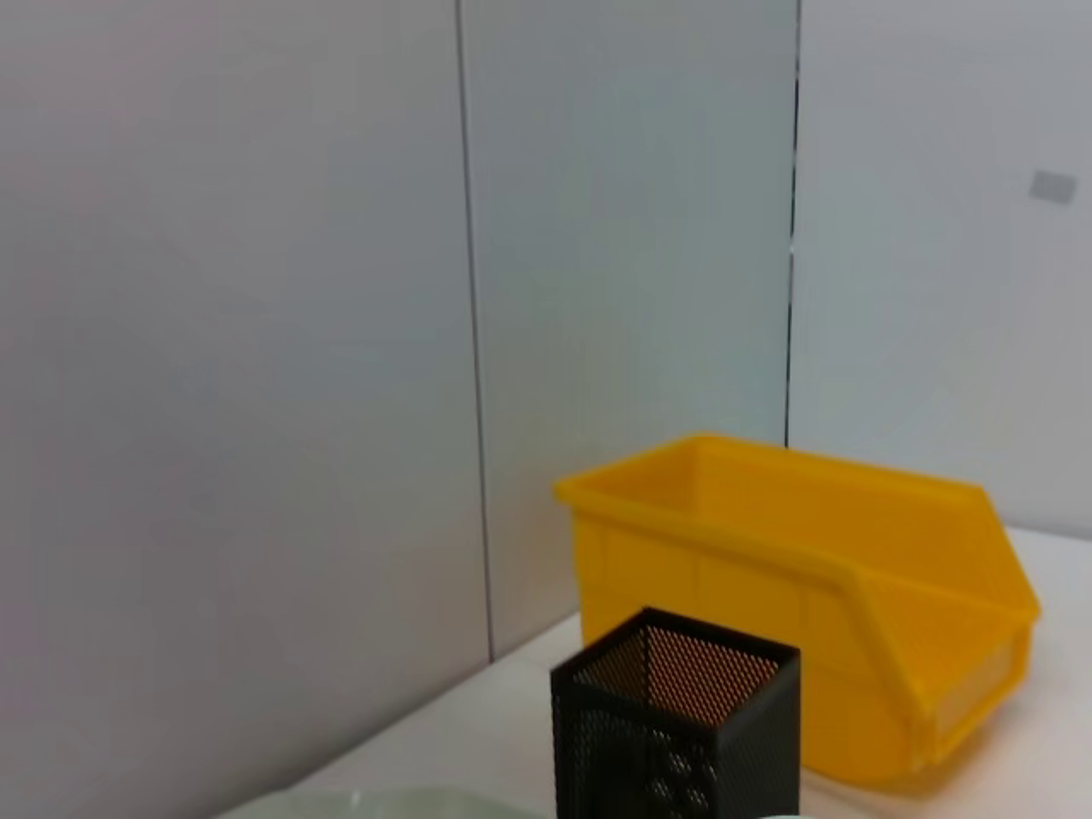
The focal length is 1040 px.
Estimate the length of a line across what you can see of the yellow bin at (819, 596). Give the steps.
Physical span ≈ 23.7 cm
Opposite edges: (576, 568), (1027, 658)
Apparent span = √((1027 − 576)² + (658 − 568)²) = 460 px
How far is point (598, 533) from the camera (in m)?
0.57
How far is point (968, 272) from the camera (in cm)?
82.3
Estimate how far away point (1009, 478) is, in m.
0.84
